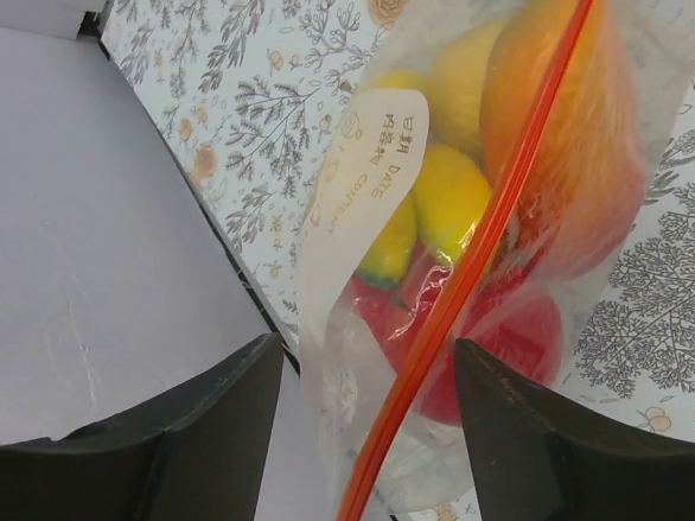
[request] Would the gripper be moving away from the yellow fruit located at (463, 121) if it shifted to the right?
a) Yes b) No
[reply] b
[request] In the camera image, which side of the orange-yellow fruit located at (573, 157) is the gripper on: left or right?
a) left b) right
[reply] a
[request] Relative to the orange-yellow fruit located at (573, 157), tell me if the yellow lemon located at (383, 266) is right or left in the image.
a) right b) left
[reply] b
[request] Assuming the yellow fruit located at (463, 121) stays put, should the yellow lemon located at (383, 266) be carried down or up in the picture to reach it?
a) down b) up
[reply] b
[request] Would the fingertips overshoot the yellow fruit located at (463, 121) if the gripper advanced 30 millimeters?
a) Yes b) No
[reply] b
